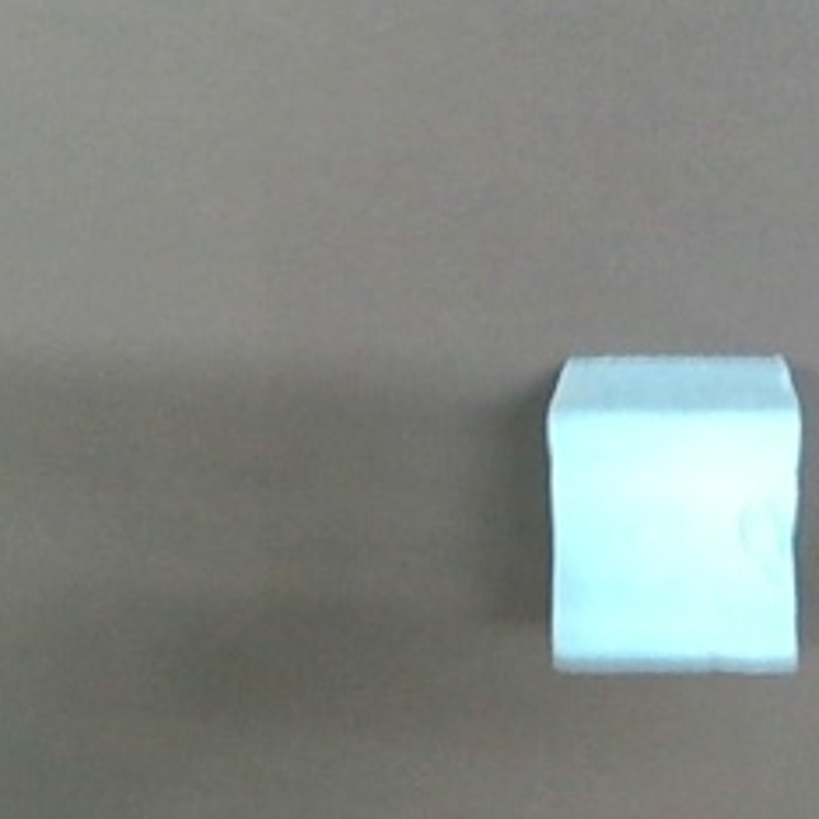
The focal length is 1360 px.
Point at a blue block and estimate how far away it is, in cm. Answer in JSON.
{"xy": [670, 449], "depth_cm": 31.3}
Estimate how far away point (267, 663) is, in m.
0.41
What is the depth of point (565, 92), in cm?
35.7
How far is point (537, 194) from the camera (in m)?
0.36
